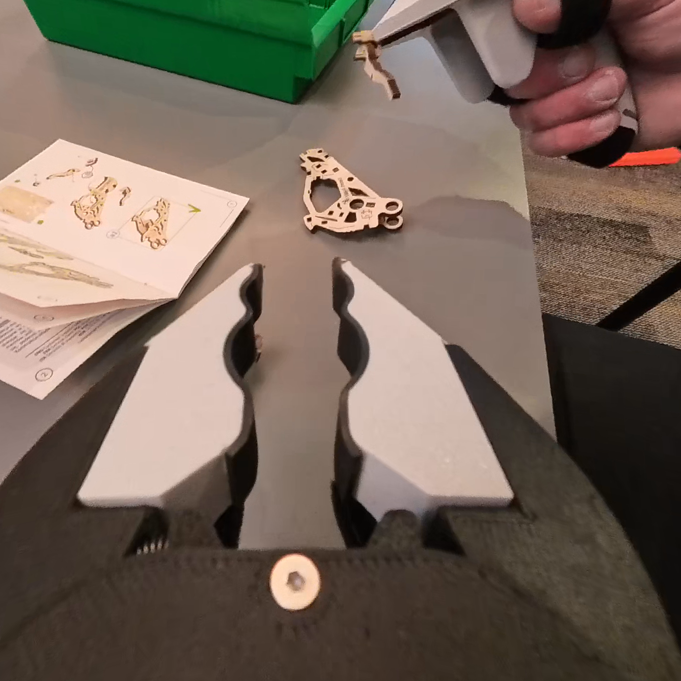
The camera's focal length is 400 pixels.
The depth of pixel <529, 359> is 23 centimetres.
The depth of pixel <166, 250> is 22 centimetres.
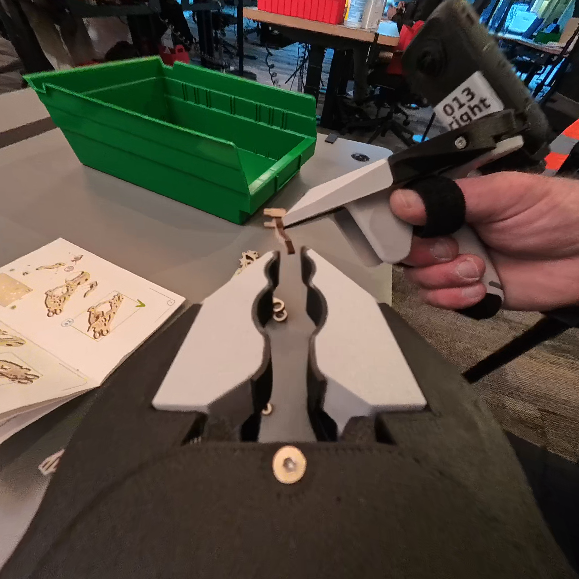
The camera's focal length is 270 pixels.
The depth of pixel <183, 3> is 230 centimetres.
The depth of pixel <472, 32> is 16 centimetres.
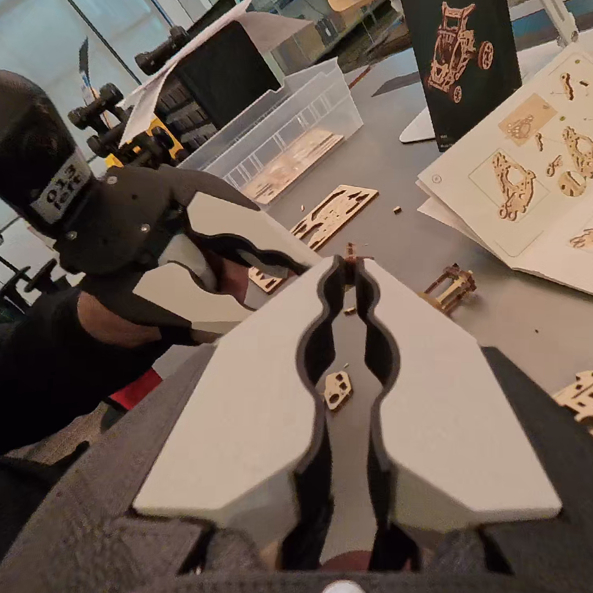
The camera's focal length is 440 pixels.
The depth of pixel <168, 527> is 6 centimetres.
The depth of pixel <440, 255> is 34 centimetres.
